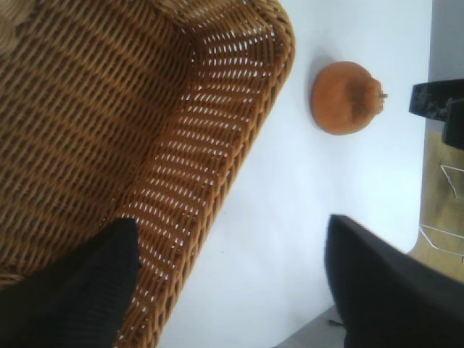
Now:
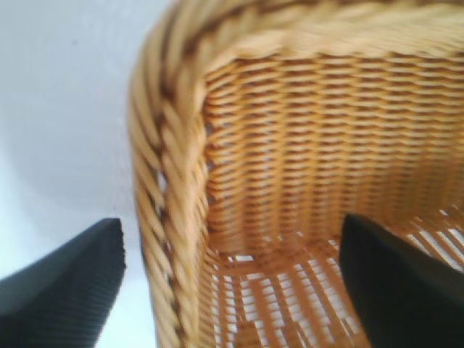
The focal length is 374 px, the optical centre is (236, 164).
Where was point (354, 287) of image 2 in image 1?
on the gripper
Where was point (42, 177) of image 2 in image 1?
out of view
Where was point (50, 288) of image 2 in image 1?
on the gripper
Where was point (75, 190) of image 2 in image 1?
out of view
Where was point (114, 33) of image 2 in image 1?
out of view
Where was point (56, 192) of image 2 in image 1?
out of view
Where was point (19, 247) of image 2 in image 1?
out of view
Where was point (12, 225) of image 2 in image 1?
out of view
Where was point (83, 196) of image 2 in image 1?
out of view
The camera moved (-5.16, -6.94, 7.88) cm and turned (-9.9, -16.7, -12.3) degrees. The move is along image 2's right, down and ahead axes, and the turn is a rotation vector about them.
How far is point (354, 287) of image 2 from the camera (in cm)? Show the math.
In image 1: it moves with the camera, so can't triangulate
Depth by eye ≈ 11.4 cm
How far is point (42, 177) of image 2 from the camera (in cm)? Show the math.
In image 1: out of view, so can't triangulate
Depth by eye ≈ 17.2 cm
